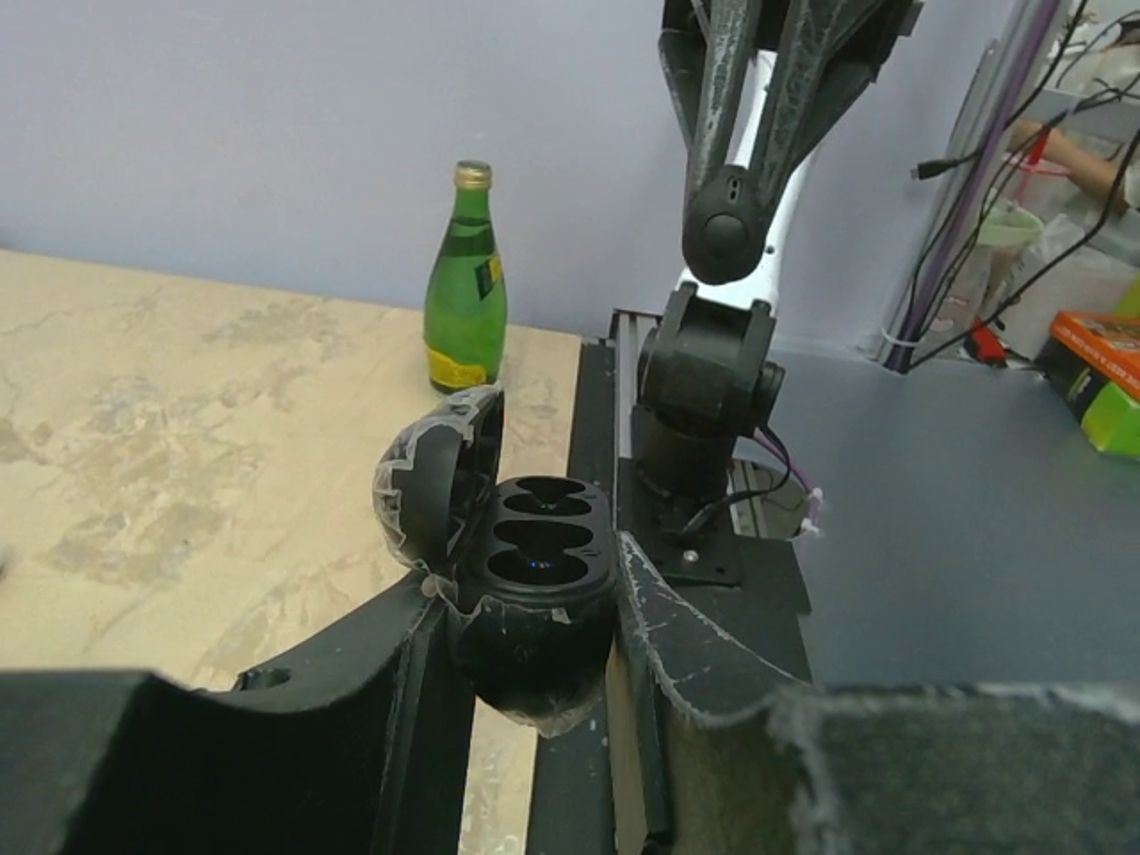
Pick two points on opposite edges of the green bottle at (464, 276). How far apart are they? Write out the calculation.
True size ≈ 5.5 cm
Opposite edges: (431, 276), (501, 276)
Size in pixels = 501 - 431 = 70 px
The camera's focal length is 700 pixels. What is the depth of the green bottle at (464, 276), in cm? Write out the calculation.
Depth = focal length · true size / size in pixels = 700 · 5.5 / 70 = 55.0 cm
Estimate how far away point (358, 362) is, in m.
0.616
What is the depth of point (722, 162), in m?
0.136
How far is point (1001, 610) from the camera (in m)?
0.458
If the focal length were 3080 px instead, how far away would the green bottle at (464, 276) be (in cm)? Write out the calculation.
Depth = focal length · true size / size in pixels = 3080 · 5.5 / 70 = 242.0 cm
